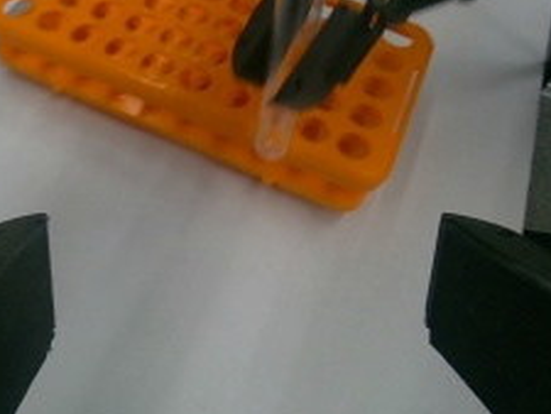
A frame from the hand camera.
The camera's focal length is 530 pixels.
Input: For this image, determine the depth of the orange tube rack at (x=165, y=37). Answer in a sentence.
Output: The orange tube rack at (x=165, y=37) lies at roughly 29.8 cm from the camera.
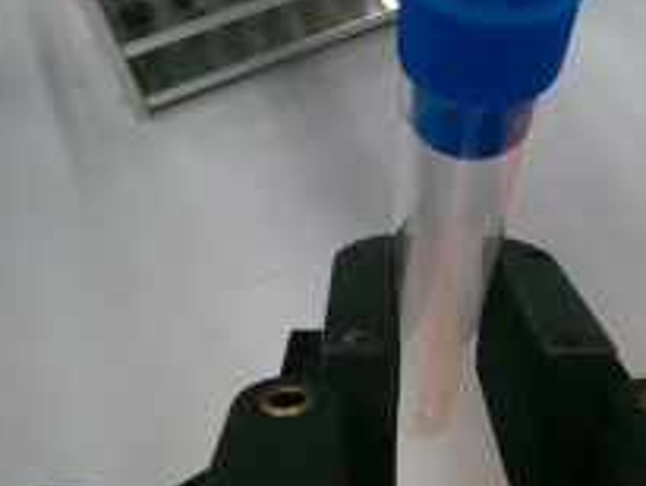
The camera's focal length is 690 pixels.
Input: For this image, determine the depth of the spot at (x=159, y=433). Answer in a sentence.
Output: The spot at (x=159, y=433) lies at roughly 23.7 cm from the camera.
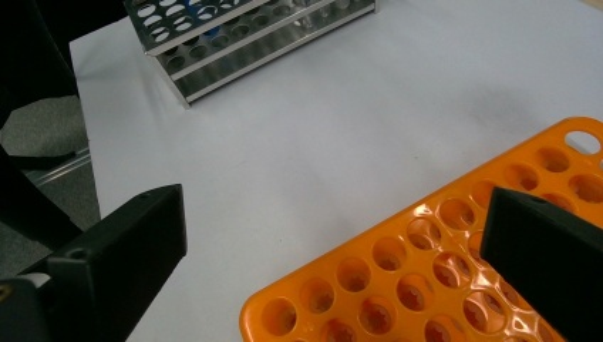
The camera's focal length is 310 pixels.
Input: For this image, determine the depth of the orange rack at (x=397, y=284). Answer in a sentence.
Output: The orange rack at (x=397, y=284) lies at roughly 16.0 cm from the camera.
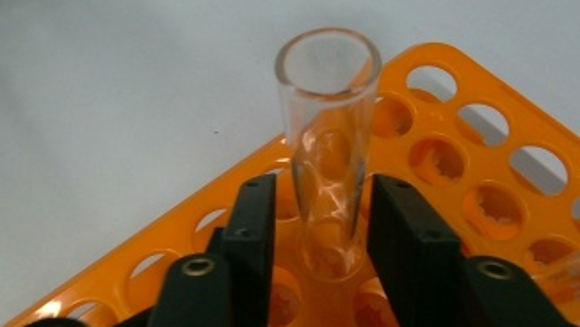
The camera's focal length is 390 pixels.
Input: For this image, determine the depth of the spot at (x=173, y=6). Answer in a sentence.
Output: The spot at (x=173, y=6) lies at roughly 23.1 cm from the camera.
